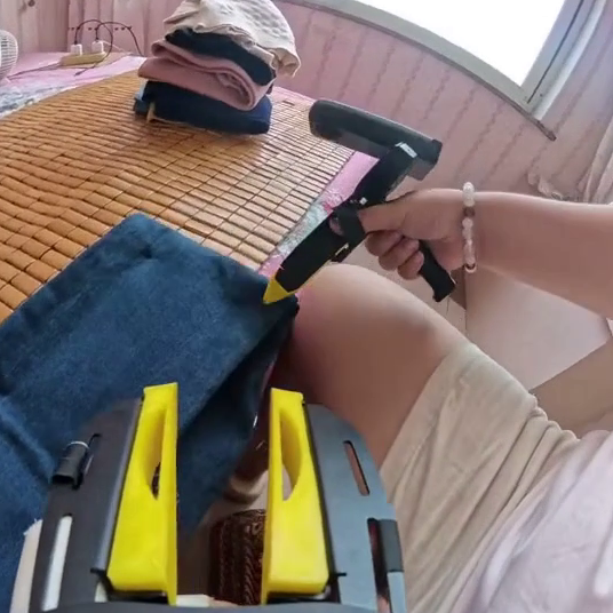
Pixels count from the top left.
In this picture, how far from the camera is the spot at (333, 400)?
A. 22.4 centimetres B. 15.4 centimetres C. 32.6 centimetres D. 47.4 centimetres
C. 32.6 centimetres
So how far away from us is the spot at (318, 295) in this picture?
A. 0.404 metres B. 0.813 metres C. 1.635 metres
A. 0.404 metres
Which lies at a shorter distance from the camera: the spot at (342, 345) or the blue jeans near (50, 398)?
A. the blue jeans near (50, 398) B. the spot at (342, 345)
A. the blue jeans near (50, 398)
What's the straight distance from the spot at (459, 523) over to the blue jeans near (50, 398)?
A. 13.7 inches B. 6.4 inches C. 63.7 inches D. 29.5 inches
A. 13.7 inches
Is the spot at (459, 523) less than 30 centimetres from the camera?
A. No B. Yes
B. Yes
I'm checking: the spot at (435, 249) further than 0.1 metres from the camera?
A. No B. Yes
B. Yes
